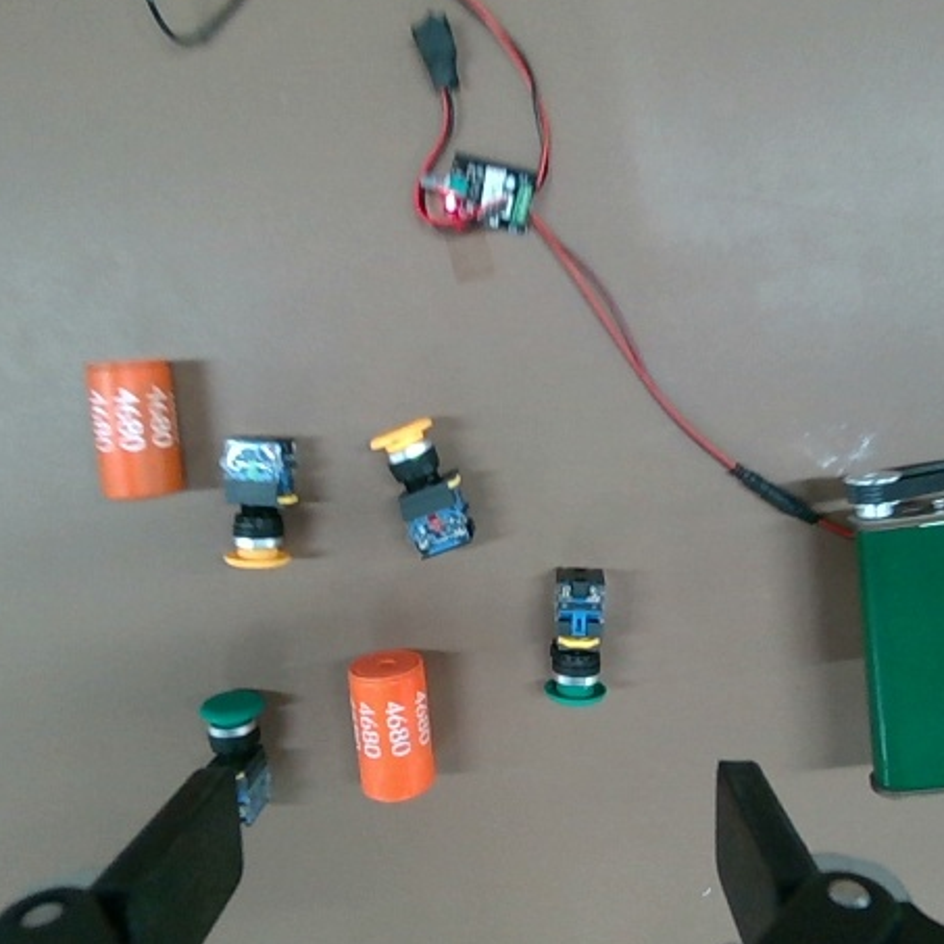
Prompt: When the wrist drifts right in the image from above the orange cylinder at (390, 703), is it going toward or away from the green cap at (228, 709)?
Response: Away from

Prompt: From the camera's view, which side of the green cap at (228, 709) should I push, right or left, to slide it toward the orange cylinder at (390, 703)?
Response: Left

